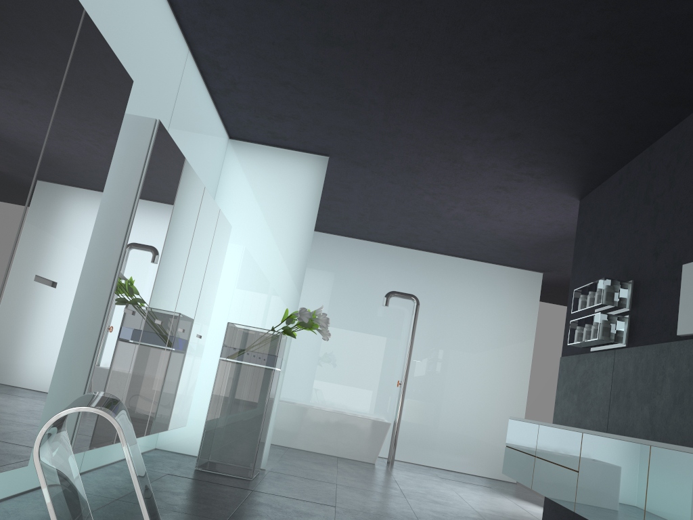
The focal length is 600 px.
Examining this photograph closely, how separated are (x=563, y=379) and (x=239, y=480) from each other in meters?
3.68

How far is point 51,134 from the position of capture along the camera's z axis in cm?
277

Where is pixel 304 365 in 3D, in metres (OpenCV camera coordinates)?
(-0.76, 1.66, 10.72)

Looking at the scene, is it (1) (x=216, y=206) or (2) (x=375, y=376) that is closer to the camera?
(1) (x=216, y=206)

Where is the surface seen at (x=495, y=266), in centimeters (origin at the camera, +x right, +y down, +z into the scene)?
(276, -12, 1109)

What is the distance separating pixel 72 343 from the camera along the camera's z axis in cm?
376

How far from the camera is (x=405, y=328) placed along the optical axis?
35.6ft

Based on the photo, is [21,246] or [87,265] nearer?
[21,246]

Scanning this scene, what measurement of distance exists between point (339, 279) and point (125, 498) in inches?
277

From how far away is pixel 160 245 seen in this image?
177 inches

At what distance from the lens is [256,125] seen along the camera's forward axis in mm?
6915

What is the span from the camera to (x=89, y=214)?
329 centimetres

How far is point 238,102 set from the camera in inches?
252

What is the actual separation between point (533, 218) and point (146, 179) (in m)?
5.78

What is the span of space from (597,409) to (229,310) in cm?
408

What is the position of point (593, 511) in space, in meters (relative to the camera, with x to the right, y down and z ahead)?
(1.56, 1.50, 3.78)

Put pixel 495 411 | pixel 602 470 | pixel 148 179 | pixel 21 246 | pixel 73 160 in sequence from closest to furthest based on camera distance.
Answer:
pixel 21 246 → pixel 73 160 → pixel 602 470 → pixel 148 179 → pixel 495 411

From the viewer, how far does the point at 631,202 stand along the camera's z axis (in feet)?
19.2

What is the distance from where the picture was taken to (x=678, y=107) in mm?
4944

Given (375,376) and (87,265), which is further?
(375,376)

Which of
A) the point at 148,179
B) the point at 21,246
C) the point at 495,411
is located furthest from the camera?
the point at 495,411

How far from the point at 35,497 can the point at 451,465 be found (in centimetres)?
781

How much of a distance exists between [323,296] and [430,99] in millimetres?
5885
